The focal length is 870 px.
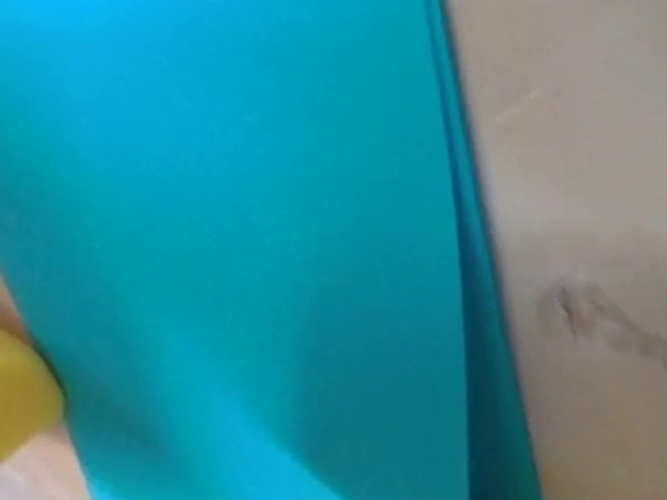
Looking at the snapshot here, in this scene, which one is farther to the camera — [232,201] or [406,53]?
[232,201]

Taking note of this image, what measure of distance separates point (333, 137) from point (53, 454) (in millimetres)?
112

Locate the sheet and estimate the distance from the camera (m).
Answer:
(208, 128), 0.092 m

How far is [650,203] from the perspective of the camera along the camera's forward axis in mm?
63

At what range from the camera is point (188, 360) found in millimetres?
114

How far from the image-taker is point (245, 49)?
8.3 centimetres

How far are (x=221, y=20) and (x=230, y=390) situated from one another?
48 millimetres

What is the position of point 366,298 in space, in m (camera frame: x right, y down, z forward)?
(0.003, 0.005, 0.086)

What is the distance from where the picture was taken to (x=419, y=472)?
0.092 metres

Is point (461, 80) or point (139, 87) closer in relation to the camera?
point (461, 80)

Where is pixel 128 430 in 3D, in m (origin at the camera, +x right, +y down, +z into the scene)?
(-0.032, 0.028, 0.136)

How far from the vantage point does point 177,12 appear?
87 mm

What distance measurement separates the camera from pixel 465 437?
3.35 inches

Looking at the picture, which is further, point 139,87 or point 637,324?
point 139,87

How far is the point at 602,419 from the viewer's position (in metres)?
0.075

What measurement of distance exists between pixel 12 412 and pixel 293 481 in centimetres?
5.4

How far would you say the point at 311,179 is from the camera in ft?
0.277

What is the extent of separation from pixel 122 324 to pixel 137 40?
0.045m
